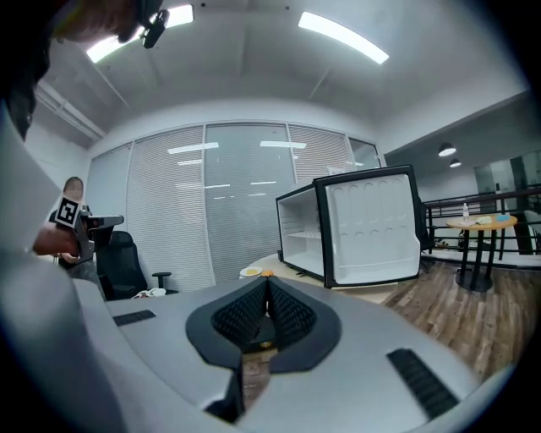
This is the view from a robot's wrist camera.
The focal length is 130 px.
farther of the yellow plate at pixel (x=250, y=272) and the fridge at pixel (x=355, y=223) ... The yellow plate
the fridge at pixel (x=355, y=223) to the yellow plate at pixel (x=250, y=272) dist ... 0.7 m
point (x=367, y=232) depth (from camera) ... 0.4 m
point (x=183, y=238) to point (x=298, y=272) straight line ... 1.3 m
